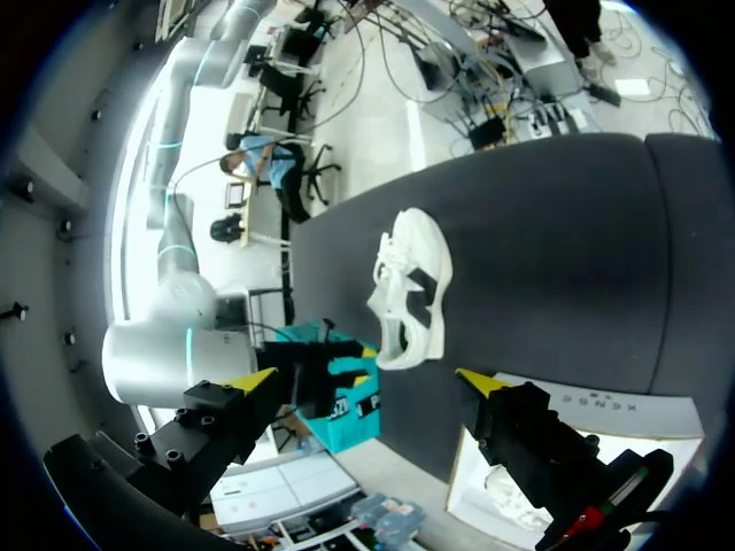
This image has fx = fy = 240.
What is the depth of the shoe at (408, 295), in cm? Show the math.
Real size ≈ 28.2 cm
Endpoints: (401, 368), (418, 209)
Size in the image = sqrt((418 - 401)^2 + (368 - 209)^2) = 160 px
Depth = focal length * real size / size in the image = 240 * 28.2 / 160 = 42.3 cm
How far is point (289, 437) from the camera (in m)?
2.975
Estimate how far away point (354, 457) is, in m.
2.343
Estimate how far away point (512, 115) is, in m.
0.747
